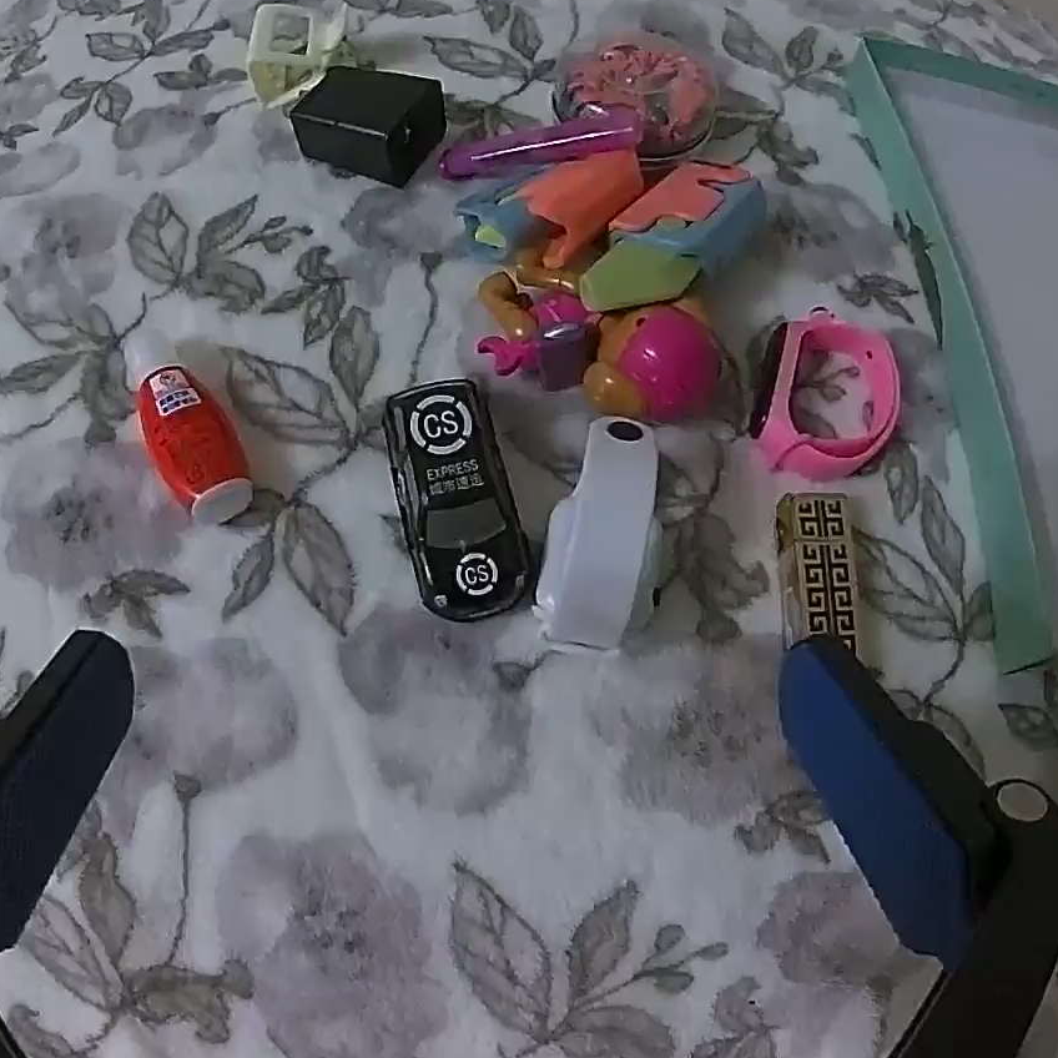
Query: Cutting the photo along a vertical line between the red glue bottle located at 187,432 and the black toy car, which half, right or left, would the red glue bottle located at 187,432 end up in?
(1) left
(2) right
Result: (1)
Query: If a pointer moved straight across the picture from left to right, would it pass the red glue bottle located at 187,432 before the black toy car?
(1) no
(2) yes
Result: (2)
